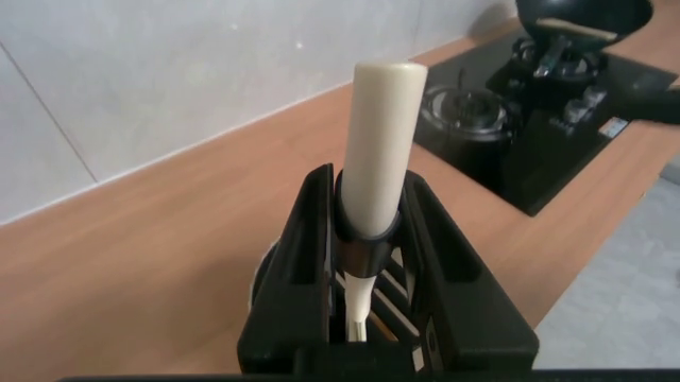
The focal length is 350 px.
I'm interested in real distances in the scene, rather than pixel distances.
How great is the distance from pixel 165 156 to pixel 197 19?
0.798 ft

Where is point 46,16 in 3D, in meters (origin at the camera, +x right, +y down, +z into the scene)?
(-0.348, -0.214, 0.417)

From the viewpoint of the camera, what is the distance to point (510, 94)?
2.445 ft

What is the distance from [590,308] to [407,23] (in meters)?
1.17

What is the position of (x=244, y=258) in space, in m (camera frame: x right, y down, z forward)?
(-0.125, 0.086, 0.472)

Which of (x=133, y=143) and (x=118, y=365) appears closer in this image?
(x=118, y=365)

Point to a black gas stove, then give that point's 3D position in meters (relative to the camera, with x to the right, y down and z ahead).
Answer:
(531, 138), at (0.365, -0.106, 0.653)

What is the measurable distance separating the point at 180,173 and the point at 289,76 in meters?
0.30

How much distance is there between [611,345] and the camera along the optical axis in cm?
115.9

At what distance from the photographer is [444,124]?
2.239 feet

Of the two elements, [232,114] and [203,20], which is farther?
[232,114]

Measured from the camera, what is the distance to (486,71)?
0.83m

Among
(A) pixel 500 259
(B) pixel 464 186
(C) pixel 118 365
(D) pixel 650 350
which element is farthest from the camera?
(D) pixel 650 350

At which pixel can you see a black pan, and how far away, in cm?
(579, 16), 84.7 cm

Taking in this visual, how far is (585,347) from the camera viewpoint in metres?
1.15

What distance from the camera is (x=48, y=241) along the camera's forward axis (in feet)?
1.58

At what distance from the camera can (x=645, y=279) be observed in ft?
4.37

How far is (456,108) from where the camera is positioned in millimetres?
704

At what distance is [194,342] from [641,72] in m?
1.10
